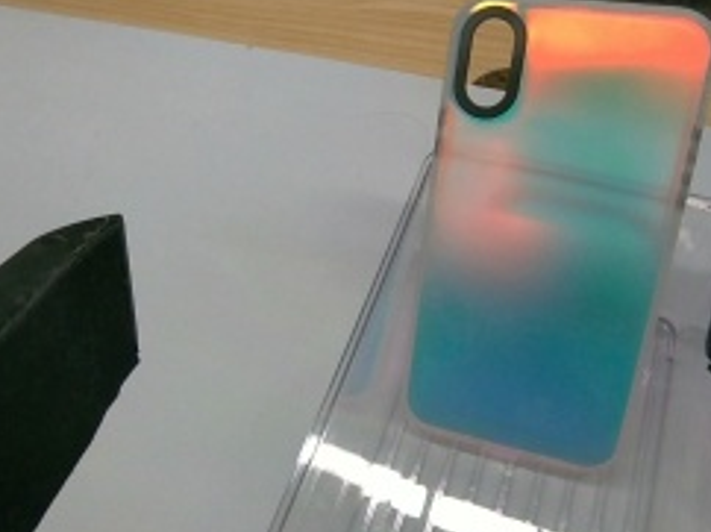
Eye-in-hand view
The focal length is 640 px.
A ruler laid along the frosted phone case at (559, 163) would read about 14.3 centimetres.
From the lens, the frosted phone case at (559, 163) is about 18.6 centimetres away.
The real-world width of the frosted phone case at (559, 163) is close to 7.0 centimetres.
